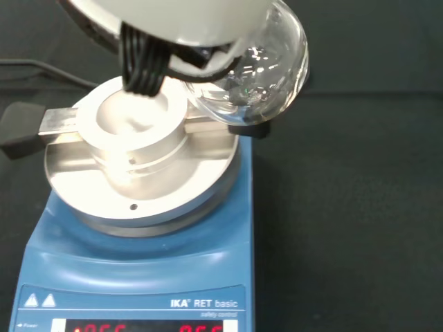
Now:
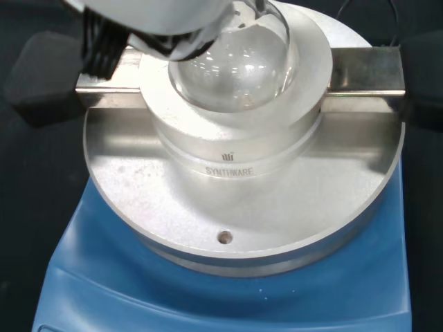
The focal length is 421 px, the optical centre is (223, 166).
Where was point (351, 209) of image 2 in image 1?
[206, 184]
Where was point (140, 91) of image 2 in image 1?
[77, 130]
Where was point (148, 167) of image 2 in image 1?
[87, 176]
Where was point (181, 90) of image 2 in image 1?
[102, 126]
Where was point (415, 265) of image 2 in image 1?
[277, 231]
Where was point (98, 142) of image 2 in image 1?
[54, 165]
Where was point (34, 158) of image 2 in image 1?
[8, 196]
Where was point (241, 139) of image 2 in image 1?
[138, 149]
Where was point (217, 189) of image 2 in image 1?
[130, 183]
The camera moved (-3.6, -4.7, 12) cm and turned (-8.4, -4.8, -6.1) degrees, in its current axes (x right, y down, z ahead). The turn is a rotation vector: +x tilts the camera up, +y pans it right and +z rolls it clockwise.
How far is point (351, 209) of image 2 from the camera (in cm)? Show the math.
Match in image 1: (206, 184)
Lens distortion: small
Without the rotation = (206, 184) rotated by (8.4, 4.8, 6.1) degrees = (243, 122)
Shift in x = 243 - 351 = -108 px
Pixels from centre = 243 - 223 = 20 px
Depth = (focal length · move right - pixels from centre · move ahead) / shift = (421 · (-3.6) - 20 · 12) / (-108) = (-1515.6 - 240) / (-108) = -1755.6 / (-108) = 16.3 cm
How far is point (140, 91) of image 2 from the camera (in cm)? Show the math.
Match in image 1: (77, 130)
Lens distortion: small
Without the rotation = (77, 130) rotated by (8.4, 4.8, 6.1) degrees = (120, 55)
Shift in y = 55 - 91 = -36 px
Pixels from centre = 55 - 166 = -111 px
Depth = (focal length · move down - pixels from centre · move ahead) / shift = (421 · (-4.7) - (-111) · 12) / (-36) = (-1978.7 - (-1332)) / (-36) = -646.7 / (-36) = 18.0 cm
